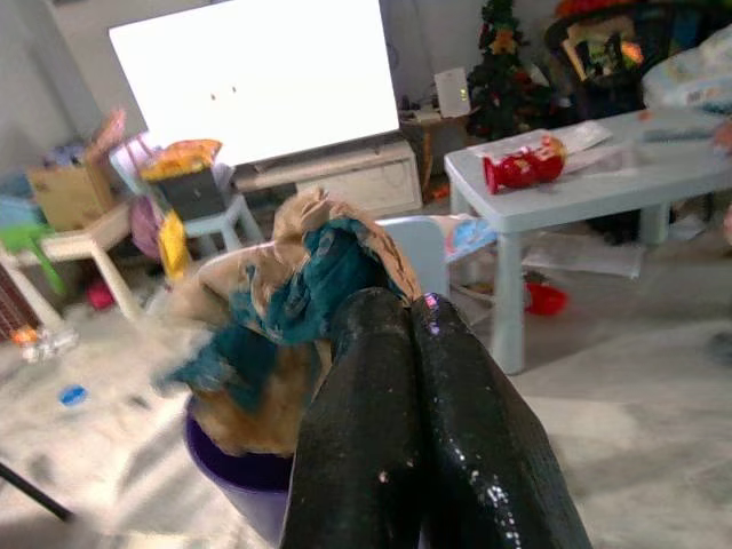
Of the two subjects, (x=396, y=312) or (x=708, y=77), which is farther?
(x=708, y=77)

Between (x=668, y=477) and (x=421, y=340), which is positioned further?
(x=668, y=477)

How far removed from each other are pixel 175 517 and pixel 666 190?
4.247 ft

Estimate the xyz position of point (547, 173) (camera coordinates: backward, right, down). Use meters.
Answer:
(-1.053, 0.403, -0.234)

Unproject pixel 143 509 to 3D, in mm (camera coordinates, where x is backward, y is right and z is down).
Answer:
(-1086, -532, 548)

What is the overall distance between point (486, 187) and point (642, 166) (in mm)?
349

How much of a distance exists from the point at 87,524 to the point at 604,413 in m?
1.22

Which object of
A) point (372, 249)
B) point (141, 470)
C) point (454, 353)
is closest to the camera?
point (454, 353)

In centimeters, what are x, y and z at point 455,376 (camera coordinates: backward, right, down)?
(-6.3, 1.2, 1.4)

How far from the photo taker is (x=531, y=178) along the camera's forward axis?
1.06 metres

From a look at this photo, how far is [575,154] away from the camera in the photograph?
118.4 cm

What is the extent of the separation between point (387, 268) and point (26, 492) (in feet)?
4.26

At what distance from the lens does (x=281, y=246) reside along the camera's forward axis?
13.7cm

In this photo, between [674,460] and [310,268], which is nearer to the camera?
[310,268]

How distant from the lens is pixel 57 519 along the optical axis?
43.68 inches

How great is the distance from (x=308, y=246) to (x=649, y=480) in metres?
1.05

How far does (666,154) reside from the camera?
109.0 cm

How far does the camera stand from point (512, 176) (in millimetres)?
1067

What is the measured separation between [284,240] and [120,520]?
123.2 centimetres

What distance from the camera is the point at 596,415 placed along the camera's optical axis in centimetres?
105.3

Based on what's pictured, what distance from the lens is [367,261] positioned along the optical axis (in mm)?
119

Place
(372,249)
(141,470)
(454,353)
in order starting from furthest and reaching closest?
(141,470), (372,249), (454,353)

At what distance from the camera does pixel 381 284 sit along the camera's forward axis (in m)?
0.12
